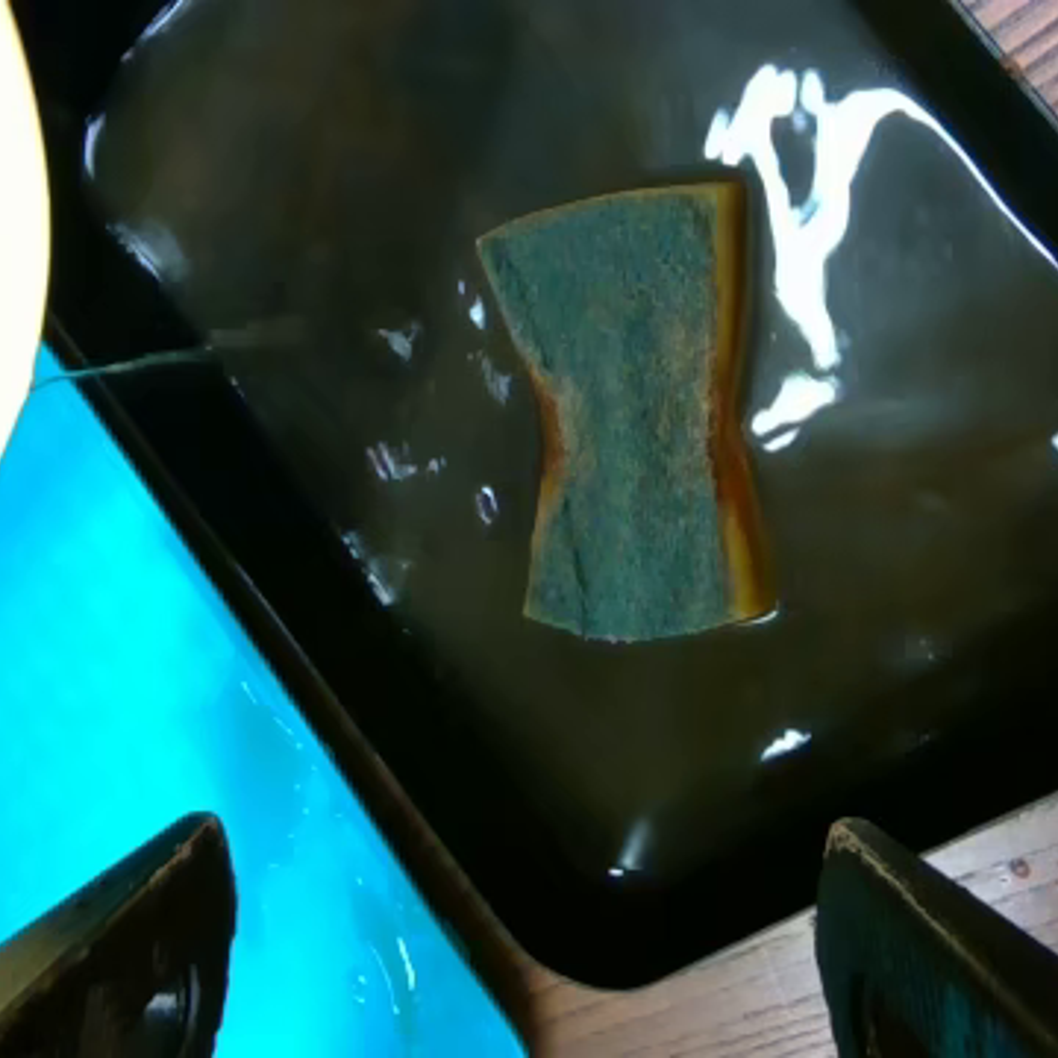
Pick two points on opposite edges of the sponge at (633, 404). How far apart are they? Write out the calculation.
Physical span ≈ 9.2 cm
Edges: (607, 195), (662, 636)
Apparent span = sqrt((662 - 607)^2 + (636 - 195)^2) = 444 px
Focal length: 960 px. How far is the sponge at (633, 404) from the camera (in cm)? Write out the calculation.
Distance = focal length * physical span / apparent span = 960 * 9.2 / 444 = 19.9 cm
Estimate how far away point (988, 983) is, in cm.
6.2
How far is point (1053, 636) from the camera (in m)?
0.20
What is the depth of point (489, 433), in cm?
23.7
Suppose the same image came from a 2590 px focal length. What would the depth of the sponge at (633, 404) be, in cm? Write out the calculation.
Distance = focal length * physical span / apparent span = 2590 * 9.2 / 444 = 53.7 cm
